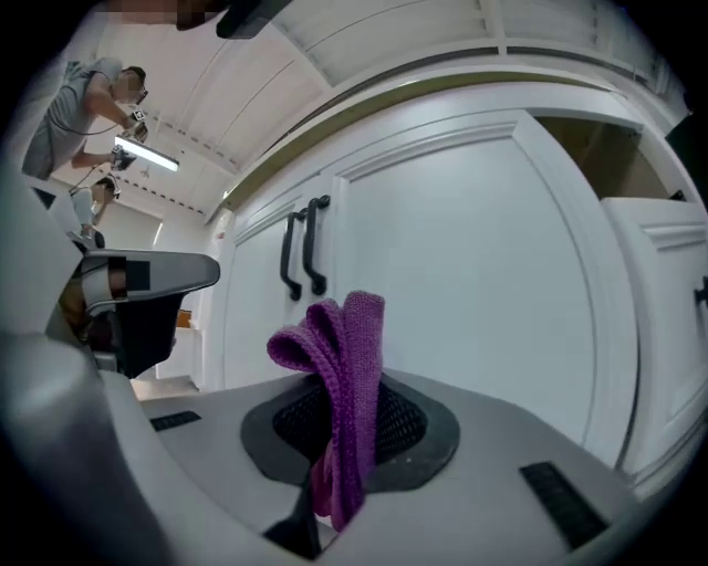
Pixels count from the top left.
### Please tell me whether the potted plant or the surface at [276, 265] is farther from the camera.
This image doesn't seem to have a potted plant in it.

### What's the distance to the surface at [302, 287] from the camera position? (Unit: cm)
The surface at [302, 287] sits about 17.8 centimeters away.

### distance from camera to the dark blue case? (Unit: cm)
This photo doesn't show any dark blue case.

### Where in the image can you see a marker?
This photo doesn't show any marker.

### What's the depth of the purple cloth in this frame? (Unit: cm)
The camera is 7.3 centimeters from the purple cloth.

### Please tell me the depth of the surface at [368, 369] as seen from the camera. (Unit: cm)
The surface at [368, 369] sits about 7.6 centimeters away.

